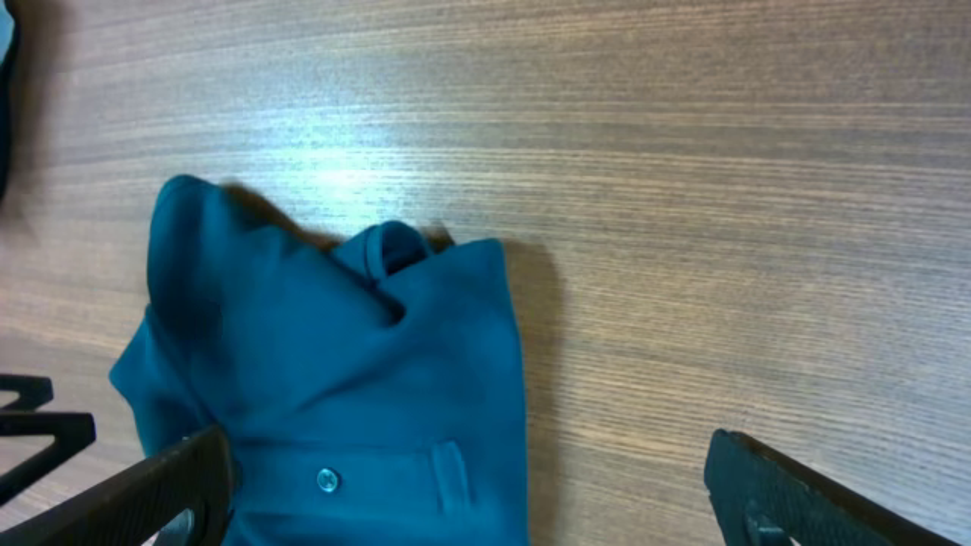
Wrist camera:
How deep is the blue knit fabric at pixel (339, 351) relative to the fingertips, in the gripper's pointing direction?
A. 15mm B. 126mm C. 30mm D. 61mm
B
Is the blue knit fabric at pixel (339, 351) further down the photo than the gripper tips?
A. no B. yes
A
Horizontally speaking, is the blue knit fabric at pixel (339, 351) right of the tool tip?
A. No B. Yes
A
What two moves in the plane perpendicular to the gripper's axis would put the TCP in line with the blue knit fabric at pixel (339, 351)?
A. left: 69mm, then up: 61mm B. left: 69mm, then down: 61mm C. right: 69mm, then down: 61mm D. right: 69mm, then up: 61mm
B
